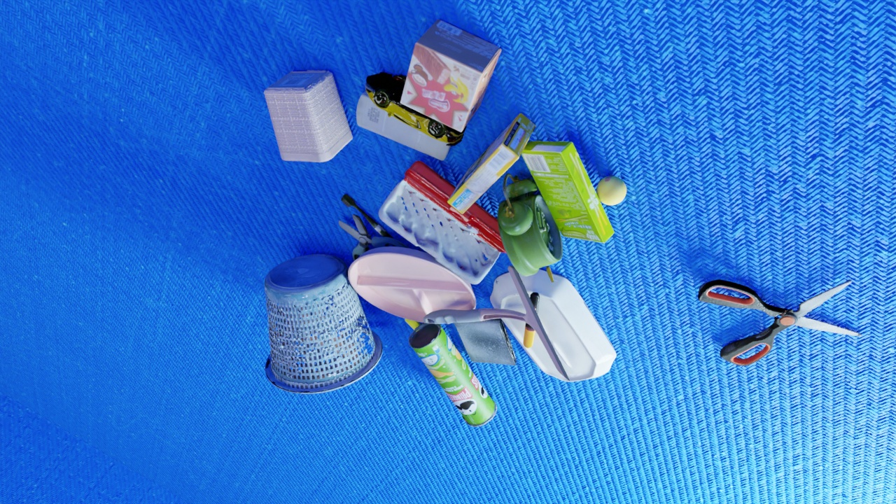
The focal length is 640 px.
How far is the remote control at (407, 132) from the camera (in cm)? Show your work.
Edge pixels: (356, 106), (445, 159)
Real size across the view ≈ 15.1 cm
Size in the image = √((445 − 356)² + (159 − 106)²) = 104 px
Depth = focal length × real size / size in the image = 640 × 15.1 / 104 = 92.9 cm
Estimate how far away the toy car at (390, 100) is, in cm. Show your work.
Edge pixels: (374, 73), (450, 146)
Real size across the view ≈ 14.5 cm
Size in the image = √((450 − 374)² + (146 − 73)²) = 105 px
Depth = focal length × real size / size in the image = 640 × 14.5 / 105 = 88.4 cm
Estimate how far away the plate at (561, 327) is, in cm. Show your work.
Edge pixels: (508, 273), (580, 381)
Real size across the view ≈ 22.2 cm
Size in the image = √((580 − 508)² + (381 − 273)²) = 130 px
Depth = focal length × real size / size in the image = 640 × 22.2 / 130 = 109.3 cm
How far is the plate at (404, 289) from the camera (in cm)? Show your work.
Edge pixels: (350, 264), (475, 306)
Real size across the view ≈ 23.2 cm
Size in the image = √((475 − 350)² + (306 − 264)²) = 132 px
Depth = focal length × real size / size in the image = 640 × 23.2 / 132 = 112.5 cm
